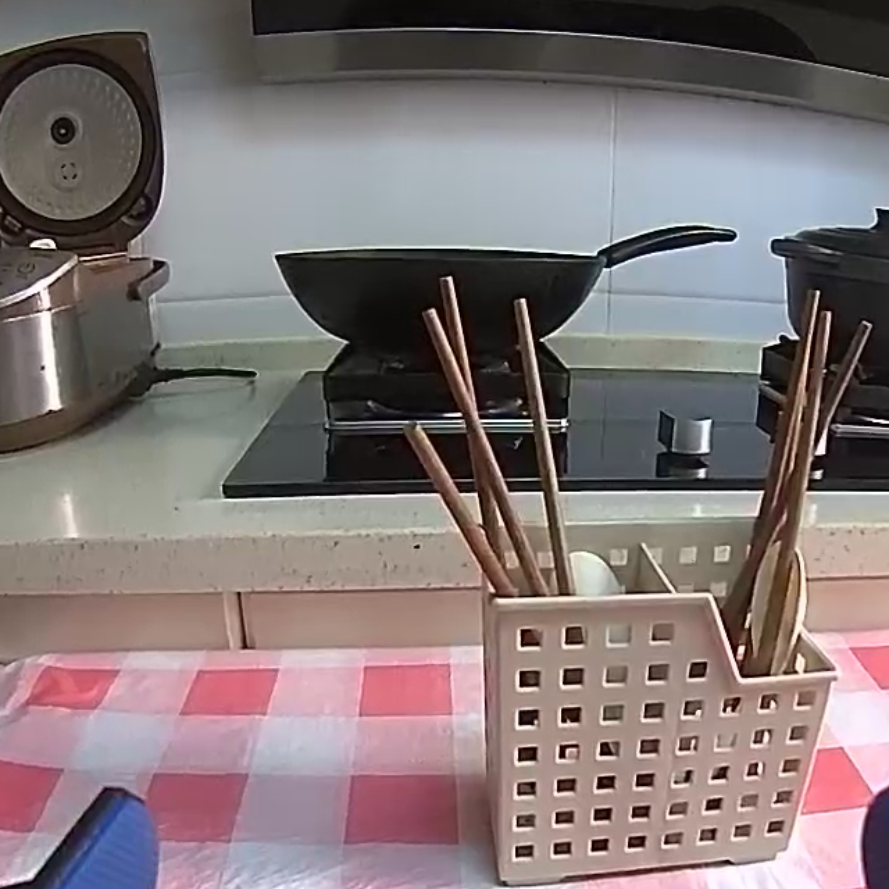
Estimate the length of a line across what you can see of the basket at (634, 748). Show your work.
Actual span ≈ 15.0 cm
Opposite edges: (642, 542), (675, 865)
Span in pixels = sqrt((675 - 642)^2 + (865 - 542)^2) = 325 px
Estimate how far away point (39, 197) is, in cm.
85.9
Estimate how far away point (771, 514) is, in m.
0.385
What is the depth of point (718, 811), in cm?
36.4
